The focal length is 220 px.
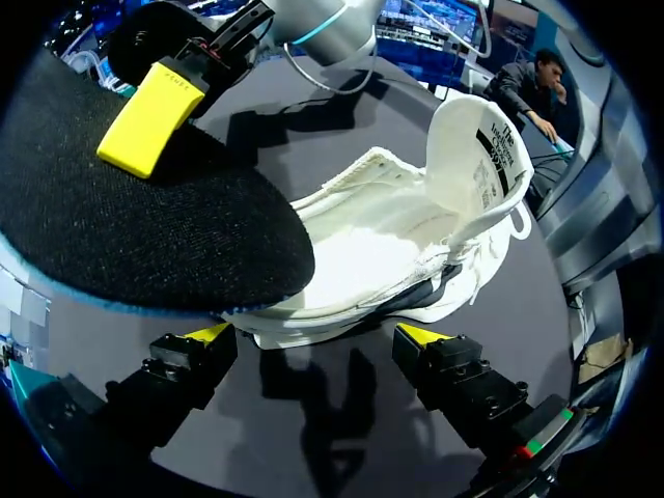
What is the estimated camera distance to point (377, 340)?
0.587 ft

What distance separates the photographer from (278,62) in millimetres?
562

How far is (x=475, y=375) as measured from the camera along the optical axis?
5.5 cm

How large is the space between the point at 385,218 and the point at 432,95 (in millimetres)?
515

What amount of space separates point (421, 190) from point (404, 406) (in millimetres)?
181

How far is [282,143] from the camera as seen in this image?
0.304m

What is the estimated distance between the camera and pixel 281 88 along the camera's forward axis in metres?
0.420

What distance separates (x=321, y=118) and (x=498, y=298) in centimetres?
38.2

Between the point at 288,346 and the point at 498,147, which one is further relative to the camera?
the point at 288,346

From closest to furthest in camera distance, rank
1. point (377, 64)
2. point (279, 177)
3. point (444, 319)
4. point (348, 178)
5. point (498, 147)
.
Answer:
point (498, 147) → point (348, 178) → point (444, 319) → point (279, 177) → point (377, 64)

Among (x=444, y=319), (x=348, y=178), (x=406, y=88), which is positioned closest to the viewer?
(x=348, y=178)

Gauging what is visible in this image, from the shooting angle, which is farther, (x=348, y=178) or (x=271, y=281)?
(x=348, y=178)

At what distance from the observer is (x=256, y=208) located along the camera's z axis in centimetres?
8.8

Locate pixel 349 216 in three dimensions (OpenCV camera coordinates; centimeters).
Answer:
(1.8, -2.4, 16.2)

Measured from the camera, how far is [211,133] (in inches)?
13.11

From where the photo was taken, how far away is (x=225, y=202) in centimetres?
7.4

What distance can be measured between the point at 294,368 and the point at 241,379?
5.0 centimetres

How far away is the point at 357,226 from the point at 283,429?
0.618ft

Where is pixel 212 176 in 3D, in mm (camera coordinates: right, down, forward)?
(-44, -28, 74)

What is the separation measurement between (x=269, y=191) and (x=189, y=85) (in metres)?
0.064

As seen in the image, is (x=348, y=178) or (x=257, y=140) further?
(x=257, y=140)

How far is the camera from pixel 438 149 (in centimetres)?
10.1

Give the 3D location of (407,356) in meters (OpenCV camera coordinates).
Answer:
(0.039, 0.051, 0.090)
